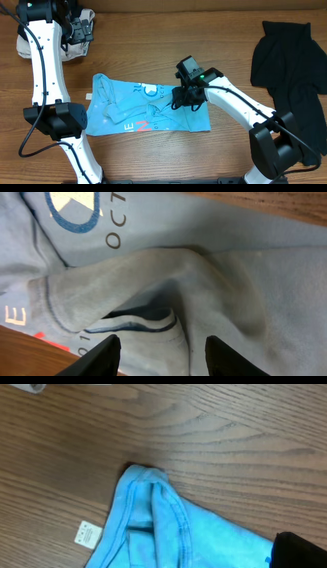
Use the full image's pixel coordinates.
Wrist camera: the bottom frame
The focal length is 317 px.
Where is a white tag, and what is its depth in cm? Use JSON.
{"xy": [86, 536], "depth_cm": 33.3}
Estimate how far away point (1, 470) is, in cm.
32.9
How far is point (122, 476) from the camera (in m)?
0.313
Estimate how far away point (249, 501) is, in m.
0.323
